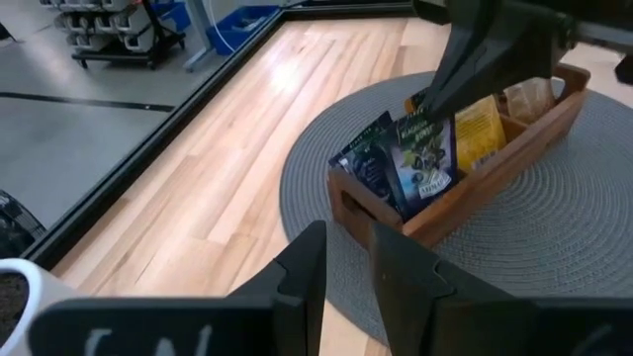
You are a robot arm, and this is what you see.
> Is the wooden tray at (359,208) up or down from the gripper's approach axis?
down
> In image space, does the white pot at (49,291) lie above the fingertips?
no
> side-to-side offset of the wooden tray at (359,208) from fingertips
19 mm to the right
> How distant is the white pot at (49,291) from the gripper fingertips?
207 mm
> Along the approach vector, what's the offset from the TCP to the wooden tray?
114 mm
